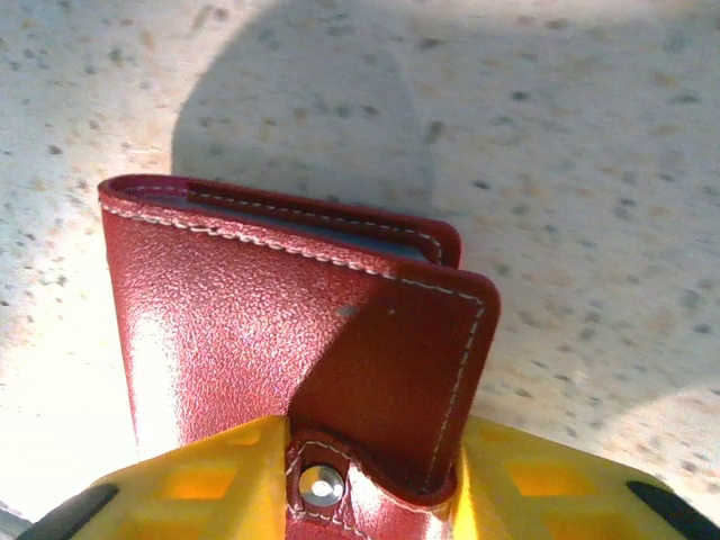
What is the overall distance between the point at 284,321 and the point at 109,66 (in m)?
0.064

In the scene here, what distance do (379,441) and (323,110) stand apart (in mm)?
62

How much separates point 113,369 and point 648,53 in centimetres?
14.2

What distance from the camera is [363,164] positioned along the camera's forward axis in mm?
84

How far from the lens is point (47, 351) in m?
0.128

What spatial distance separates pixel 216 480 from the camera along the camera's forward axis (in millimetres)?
71

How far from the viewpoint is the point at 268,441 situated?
0.252 ft

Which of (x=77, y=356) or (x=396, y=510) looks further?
(x=77, y=356)

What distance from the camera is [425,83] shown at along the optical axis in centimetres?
7.6

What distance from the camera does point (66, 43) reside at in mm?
90

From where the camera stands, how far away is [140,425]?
10.1 cm

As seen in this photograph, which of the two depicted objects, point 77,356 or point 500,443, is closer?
point 500,443

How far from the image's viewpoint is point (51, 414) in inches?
5.51

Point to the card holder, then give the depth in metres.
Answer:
(225,314), 0.083 metres

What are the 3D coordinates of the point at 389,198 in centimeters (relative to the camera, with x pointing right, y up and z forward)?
(0.5, 1.5, 8.5)

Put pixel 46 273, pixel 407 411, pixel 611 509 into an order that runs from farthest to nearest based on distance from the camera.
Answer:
pixel 46 273
pixel 407 411
pixel 611 509

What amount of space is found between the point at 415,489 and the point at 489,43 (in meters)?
0.079

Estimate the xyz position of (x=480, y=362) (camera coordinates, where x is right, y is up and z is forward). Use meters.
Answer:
(0.019, -0.014, 0.072)
